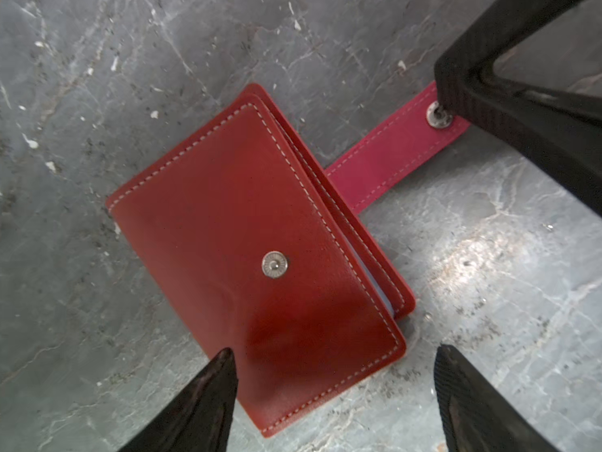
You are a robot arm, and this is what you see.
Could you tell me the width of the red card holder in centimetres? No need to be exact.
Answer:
10
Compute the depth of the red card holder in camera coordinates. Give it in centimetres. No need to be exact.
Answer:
10
